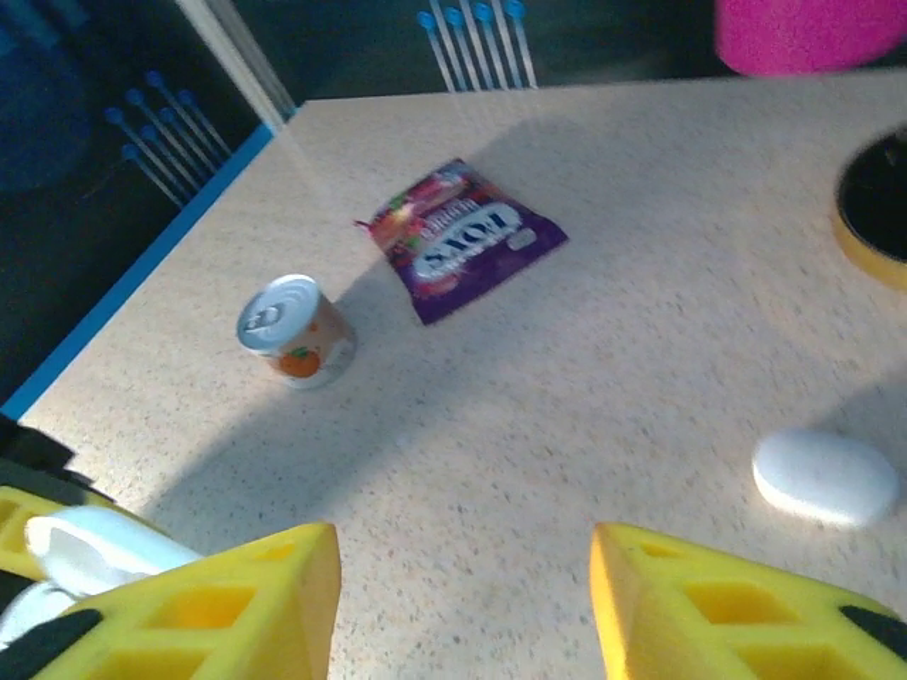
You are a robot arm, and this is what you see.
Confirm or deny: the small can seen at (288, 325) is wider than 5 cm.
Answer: yes
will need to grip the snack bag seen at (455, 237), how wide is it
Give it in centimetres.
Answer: 11.5 cm
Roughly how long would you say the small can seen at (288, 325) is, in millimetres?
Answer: 94 mm
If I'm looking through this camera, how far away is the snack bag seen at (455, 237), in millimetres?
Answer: 453 mm
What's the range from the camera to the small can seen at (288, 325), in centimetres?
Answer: 42.2 cm
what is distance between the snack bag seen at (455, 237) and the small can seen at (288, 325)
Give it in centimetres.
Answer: 15.0 cm
